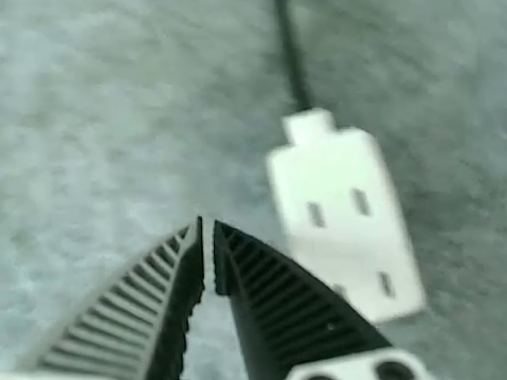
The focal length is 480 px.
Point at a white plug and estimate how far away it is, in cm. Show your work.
Location: (338, 207)
Opposite edges: (288, 234), (397, 200)
Span in pixels = sqrt((397 - 288)^2 + (234 - 200)^2) = 114 px
True span ≈ 2.9 cm
Depth = focal length * true span / span in pixels = 480 * 2.9 / 114 = 12.2 cm
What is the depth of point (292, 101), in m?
0.140
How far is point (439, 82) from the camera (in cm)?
13.5
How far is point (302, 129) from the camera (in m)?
0.126
